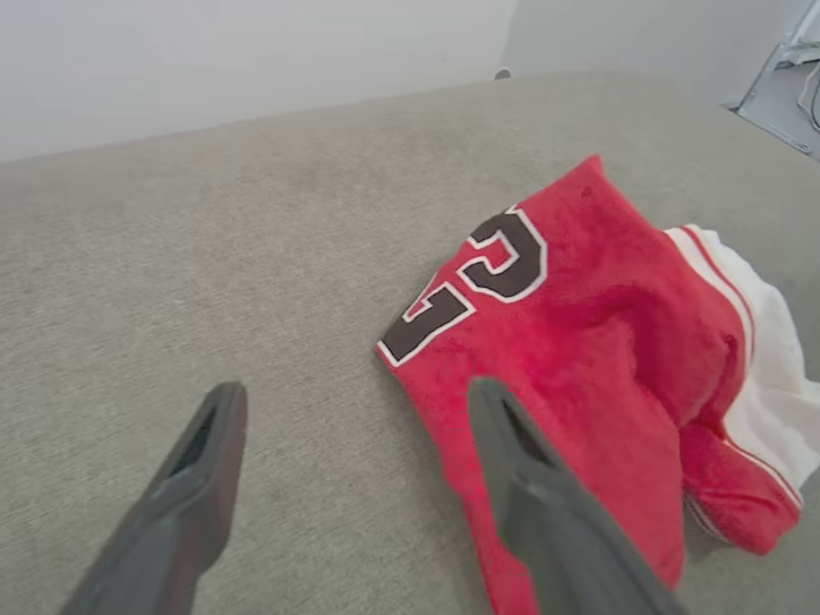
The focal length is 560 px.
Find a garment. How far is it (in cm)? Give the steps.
Location: (587, 307)
Edge pixels: (501, 213), (681, 512)
Size in pixels = √((681 − 501)² + (512 − 213)²) = 349 px
True size ≈ 15.0 cm
Distance from the camera = focal length × true size ÷ size in pixels = 560 × 15.0 ÷ 349 = 24.1 cm
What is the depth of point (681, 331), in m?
0.226
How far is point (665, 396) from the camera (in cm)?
23.3
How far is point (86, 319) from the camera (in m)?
0.263
